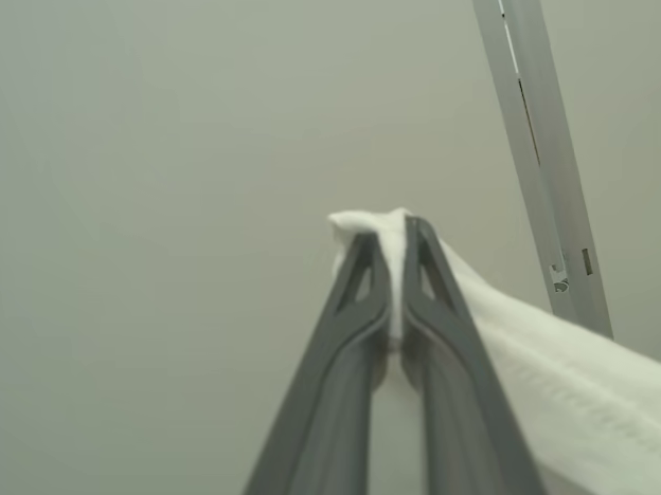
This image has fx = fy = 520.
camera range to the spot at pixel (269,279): 20.9 in
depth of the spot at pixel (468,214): 21.7 in
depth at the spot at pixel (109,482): 21.6 in
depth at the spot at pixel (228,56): 19.1 in
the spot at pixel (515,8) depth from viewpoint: 20.4 in
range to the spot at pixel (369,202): 20.9 in
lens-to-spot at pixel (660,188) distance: 23.0 in
